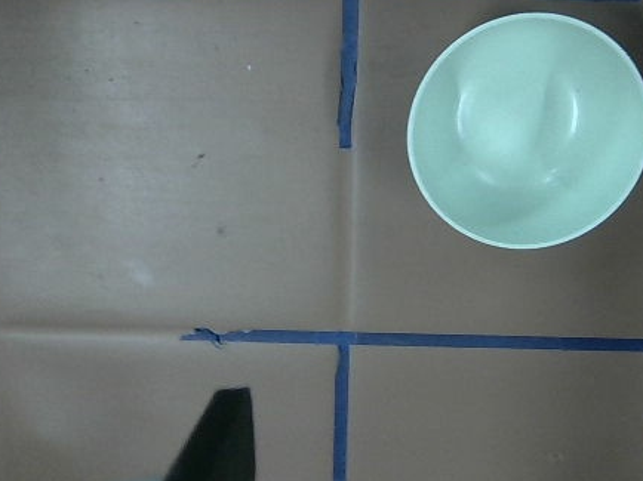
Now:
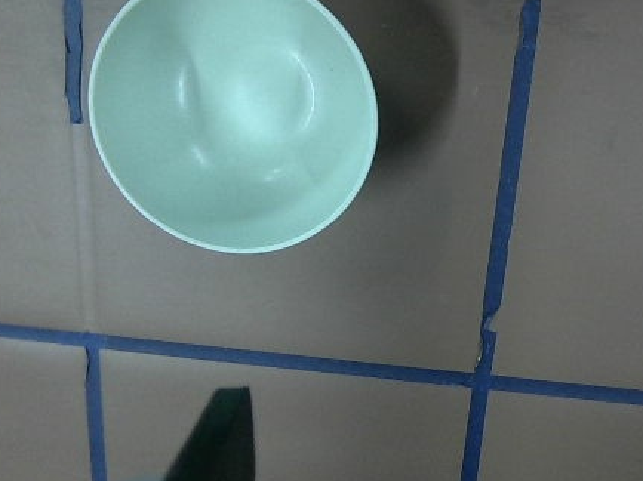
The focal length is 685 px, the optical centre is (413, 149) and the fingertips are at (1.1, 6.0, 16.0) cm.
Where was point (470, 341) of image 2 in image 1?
out of view
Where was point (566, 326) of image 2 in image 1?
out of view
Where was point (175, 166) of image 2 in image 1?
[455, 179]
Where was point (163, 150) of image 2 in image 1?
[446, 166]
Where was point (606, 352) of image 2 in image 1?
out of view
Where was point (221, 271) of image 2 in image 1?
[467, 268]
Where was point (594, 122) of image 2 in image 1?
out of view
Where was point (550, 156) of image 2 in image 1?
out of view
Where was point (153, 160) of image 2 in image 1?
[439, 173]
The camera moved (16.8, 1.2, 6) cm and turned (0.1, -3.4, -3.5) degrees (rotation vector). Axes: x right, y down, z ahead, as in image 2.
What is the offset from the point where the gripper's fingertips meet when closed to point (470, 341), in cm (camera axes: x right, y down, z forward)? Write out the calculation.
Match in image 1: out of view, so can't triangulate
Depth ≈ 40.0 cm
Right of the camera = (x − centre x) × depth / focal length = (470 − 413) × 40.0 / 685 = 3.3 cm
Down from the camera = (y − centre y) × depth / focal length = (341 − 149) × 40.0 / 685 = 11.2 cm
Offset = (right, down, depth) − fingertips = (3.3, 11.2, 40.0) − (1.1, 6.0, 16.0) = (2.2, 5.2, 24.0) cm
Would the fingertips close on that exact spot? no
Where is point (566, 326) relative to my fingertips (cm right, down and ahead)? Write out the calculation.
Match in image 1: out of view, so can't triangulate
Depth ≈ 39.3 cm
Right of the camera = (x − centre x) × depth / focal length = (566 − 413) × 39.3 / 685 = 8.8 cm
Down from the camera = (y − centre y) × depth / focal length = (326 − 149) × 39.3 / 685 = 10.2 cm
Offset = (right, down, depth) − fingertips = (8.8, 10.2, 39.3) − (1.1, 6.0, 16.0) = (7.7, 4.2, 23.3) cm
Would the fingertips close on that exact spot? no
